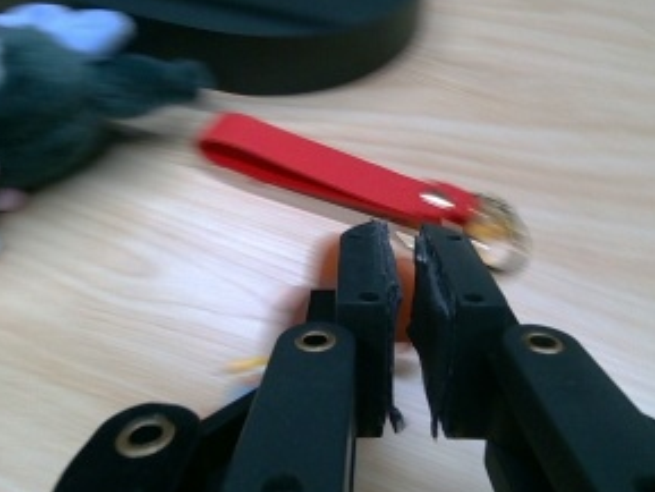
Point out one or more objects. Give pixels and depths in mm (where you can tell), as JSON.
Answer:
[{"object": "small red-orange charm", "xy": [402, 300]}, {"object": "red strap", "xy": [318, 171], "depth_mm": 179}]

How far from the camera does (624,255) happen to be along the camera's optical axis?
0.168 metres

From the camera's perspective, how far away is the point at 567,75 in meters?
0.231

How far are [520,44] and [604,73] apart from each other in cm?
4.4

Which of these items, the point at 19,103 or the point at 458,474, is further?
the point at 19,103

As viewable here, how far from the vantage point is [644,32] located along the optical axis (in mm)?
254

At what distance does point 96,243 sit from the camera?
17.6 cm

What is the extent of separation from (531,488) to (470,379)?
1.9 cm

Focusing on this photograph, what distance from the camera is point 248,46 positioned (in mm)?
203

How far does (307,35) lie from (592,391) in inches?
7.03

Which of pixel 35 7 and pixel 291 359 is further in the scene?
pixel 35 7

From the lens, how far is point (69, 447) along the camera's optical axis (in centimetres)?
13.5

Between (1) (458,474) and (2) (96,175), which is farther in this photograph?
(2) (96,175)

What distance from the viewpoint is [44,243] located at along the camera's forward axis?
0.578ft

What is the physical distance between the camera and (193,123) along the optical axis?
0.697 feet

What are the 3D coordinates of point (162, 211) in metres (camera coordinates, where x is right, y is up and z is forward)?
(-0.060, 0.012, 0.184)

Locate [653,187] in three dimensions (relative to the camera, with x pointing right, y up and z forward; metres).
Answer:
(0.130, 0.023, 0.187)

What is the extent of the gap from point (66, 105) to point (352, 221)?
102mm
